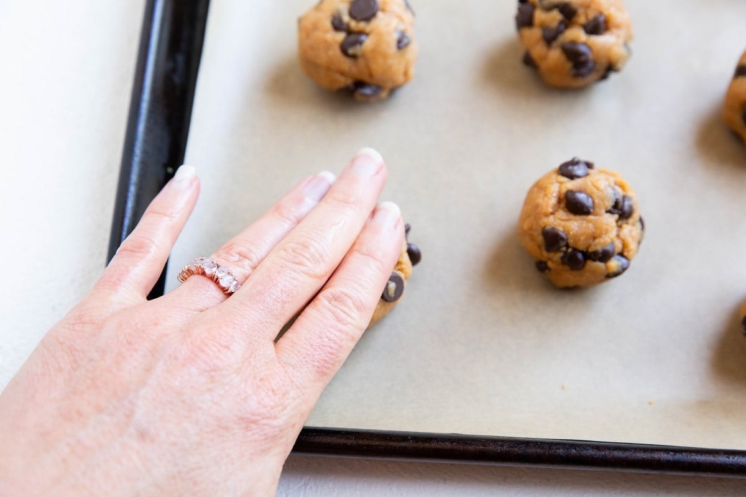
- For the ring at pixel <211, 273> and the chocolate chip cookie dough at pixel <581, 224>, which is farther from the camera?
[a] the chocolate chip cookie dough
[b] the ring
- a
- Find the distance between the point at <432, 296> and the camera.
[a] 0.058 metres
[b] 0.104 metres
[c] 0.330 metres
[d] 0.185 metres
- c
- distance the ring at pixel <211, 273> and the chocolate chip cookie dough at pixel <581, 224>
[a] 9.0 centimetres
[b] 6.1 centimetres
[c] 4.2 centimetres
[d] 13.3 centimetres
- d
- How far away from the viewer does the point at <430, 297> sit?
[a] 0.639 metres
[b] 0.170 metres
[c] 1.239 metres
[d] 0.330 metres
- d
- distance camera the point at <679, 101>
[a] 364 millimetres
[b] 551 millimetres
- a
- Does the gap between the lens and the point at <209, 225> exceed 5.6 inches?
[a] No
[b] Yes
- b
